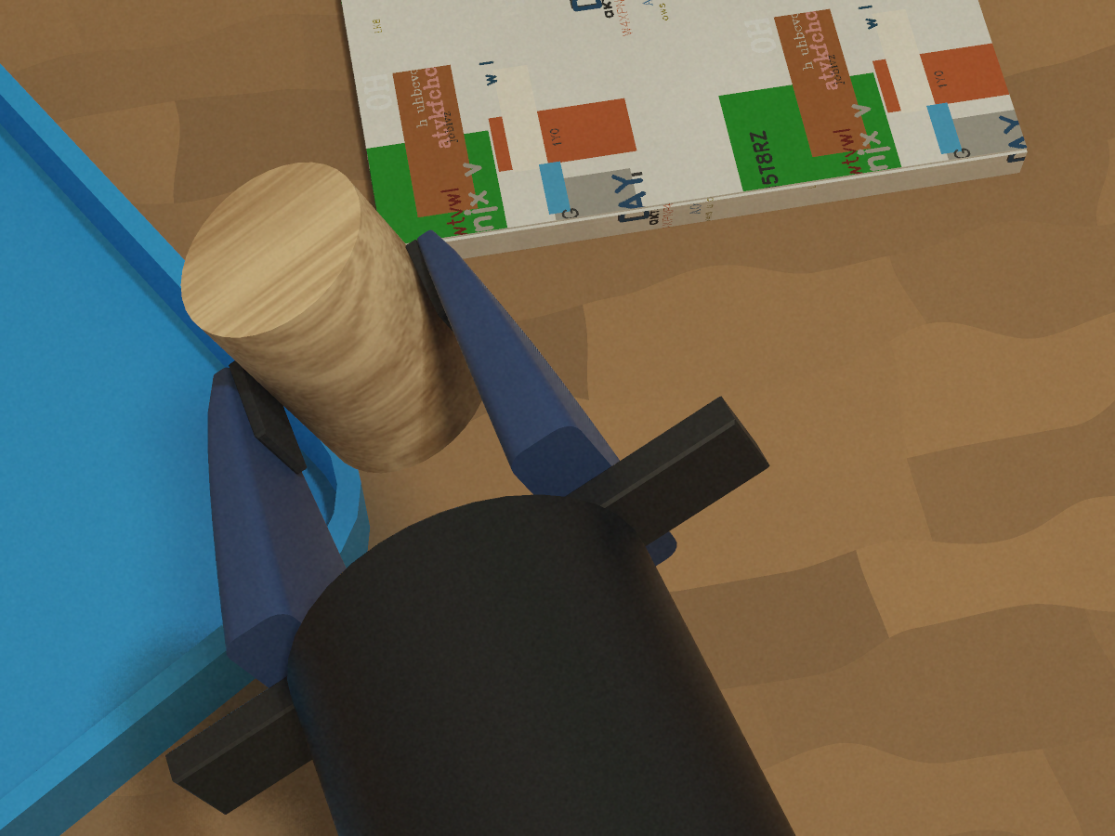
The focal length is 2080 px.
Query: In terms of distance from the camera, by what margin does pixel x=227, y=181 exceed the cylinder located at x=330, y=317?
(A) 0.24 m
(B) 0.34 m
(C) 0.70 m
(D) 0.49 m
Result: (B)
Query: please estimate depth for pixel x=885, y=24
(A) 0.28 m
(B) 0.18 m
(C) 0.44 m
(D) 0.69 m
Result: (D)
Query: Estimate the real-world distance between pixel x=688, y=797 and the cylinder located at x=330, y=317.
(A) 0.48 m
(B) 0.23 m
(C) 1.01 m
(D) 0.11 m
Result: (D)
Query: Depth reading at pixel x=688, y=797?
(A) 0.18 m
(B) 0.26 m
(C) 0.12 m
Result: (B)
Query: What distance separates pixel x=185, y=378 from the camera?
(A) 0.12 m
(B) 0.21 m
(C) 0.64 m
(D) 0.37 m
Result: (C)
Query: What is the distance between pixel x=260, y=734 and pixel x=431, y=746, measured point to point?
(A) 0.05 m
(B) 0.03 m
Result: (A)
